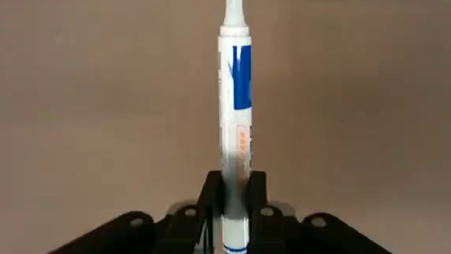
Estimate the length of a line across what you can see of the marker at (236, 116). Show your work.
Physical size ≈ 1.4 cm
Edge pixels: (219, 117), (251, 116)
Size in the image = √((251 - 219)² + (117 - 116)²) = 32 px
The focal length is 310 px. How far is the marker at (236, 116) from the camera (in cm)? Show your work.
Depth = focal length × physical size / size in the image = 310 × 1.4 / 32 = 13.6 cm
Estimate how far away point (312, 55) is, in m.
0.257
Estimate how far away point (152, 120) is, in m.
0.286
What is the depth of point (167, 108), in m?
0.280
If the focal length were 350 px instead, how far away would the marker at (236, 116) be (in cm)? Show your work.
Depth = focal length × physical size / size in the image = 350 × 1.4 / 32 = 15.3 cm
